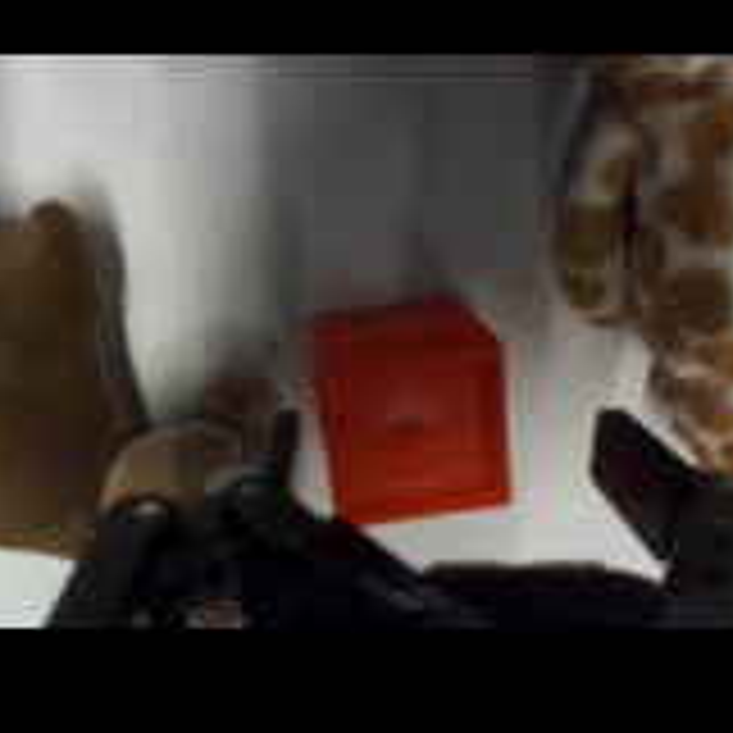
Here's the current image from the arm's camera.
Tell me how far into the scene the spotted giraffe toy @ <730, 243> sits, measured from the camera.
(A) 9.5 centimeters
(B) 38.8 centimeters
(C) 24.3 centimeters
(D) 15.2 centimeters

(D) 15.2 centimeters

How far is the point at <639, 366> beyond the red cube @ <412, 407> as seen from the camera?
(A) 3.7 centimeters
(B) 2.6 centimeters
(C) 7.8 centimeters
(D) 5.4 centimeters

(D) 5.4 centimeters

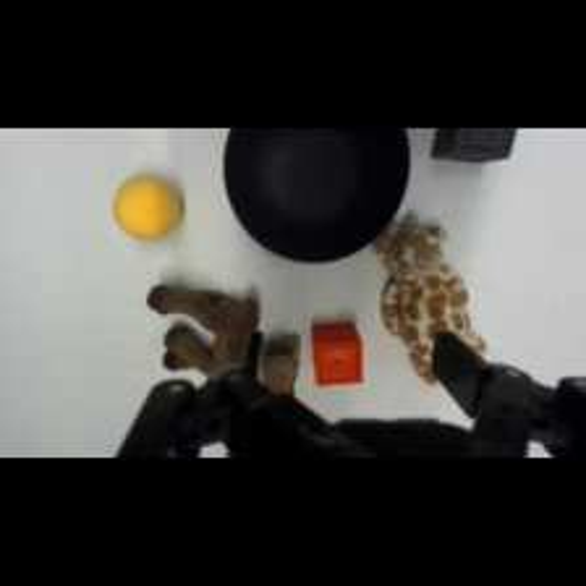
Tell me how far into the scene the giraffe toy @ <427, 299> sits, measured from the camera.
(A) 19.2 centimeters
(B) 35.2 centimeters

(B) 35.2 centimeters

